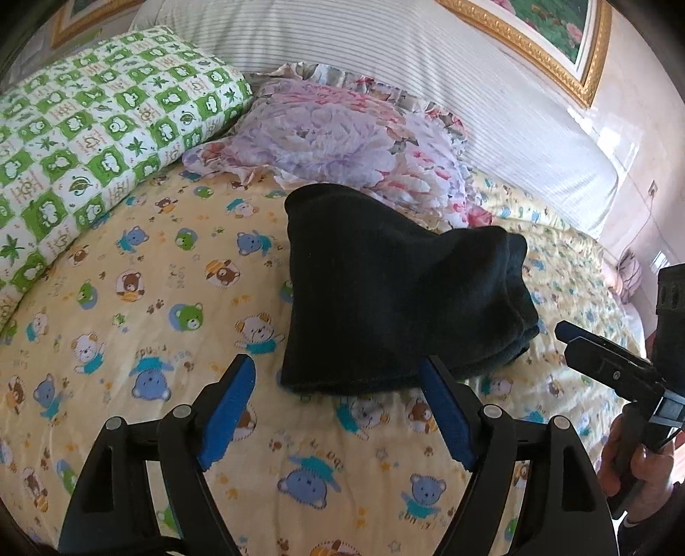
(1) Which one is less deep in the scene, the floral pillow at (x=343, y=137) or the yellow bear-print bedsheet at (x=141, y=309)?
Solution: the yellow bear-print bedsheet
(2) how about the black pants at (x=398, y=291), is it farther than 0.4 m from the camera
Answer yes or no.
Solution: no
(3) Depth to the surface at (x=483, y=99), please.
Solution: 0.398 m
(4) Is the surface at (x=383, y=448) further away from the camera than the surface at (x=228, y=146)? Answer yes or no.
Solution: no
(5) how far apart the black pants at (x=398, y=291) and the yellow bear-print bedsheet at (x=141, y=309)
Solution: 0.194 m
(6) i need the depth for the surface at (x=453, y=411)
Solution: 0.072 m
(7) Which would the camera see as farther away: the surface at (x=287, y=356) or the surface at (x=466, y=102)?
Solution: the surface at (x=466, y=102)
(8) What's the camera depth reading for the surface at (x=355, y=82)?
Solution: 0.387 m
